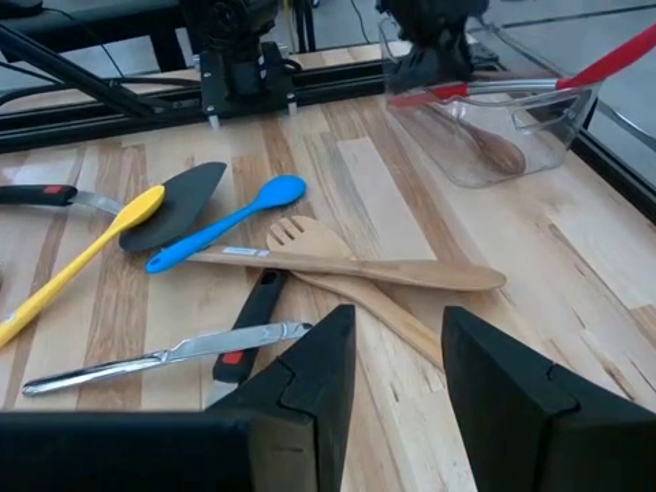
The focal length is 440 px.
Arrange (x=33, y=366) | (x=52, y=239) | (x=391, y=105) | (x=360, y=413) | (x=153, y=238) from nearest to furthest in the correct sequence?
(x=360, y=413)
(x=33, y=366)
(x=153, y=238)
(x=52, y=239)
(x=391, y=105)

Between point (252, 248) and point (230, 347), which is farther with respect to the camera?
point (252, 248)

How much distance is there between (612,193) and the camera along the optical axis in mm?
461

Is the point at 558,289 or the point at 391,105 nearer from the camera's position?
the point at 558,289

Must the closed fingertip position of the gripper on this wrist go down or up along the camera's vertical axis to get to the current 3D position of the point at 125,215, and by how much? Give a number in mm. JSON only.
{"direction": "up", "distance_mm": 48}

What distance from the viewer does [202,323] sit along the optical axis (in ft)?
1.249

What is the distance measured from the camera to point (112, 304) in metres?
0.403

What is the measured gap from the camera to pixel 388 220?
454 mm

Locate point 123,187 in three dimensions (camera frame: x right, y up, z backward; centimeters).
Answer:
(-23.2, 6.6, -52.4)

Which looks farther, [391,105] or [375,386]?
[391,105]

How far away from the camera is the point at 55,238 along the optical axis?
468 mm

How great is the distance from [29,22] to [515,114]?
774 mm

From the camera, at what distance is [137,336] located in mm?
376

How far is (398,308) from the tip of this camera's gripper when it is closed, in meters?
0.267

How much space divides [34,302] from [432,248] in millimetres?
350

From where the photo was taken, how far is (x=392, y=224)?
0.450 meters

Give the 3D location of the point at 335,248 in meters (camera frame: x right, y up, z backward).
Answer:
(0.008, -0.002, -0.420)

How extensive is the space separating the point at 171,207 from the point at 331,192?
6.51 inches

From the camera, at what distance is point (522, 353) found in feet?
0.244

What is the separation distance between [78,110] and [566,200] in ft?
2.065

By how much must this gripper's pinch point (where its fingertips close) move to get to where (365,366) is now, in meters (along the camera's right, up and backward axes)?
(0.011, -0.074, -0.232)

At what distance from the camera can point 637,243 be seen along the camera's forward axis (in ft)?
1.337

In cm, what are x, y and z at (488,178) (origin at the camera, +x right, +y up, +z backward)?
(17.9, 7.5, -48.5)

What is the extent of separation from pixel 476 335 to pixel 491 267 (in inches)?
13.42

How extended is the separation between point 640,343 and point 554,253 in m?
0.107

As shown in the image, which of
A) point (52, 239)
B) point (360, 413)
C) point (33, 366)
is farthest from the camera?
point (52, 239)

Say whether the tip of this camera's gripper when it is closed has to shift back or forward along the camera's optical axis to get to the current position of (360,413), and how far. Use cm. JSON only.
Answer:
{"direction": "forward", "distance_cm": 20.6}
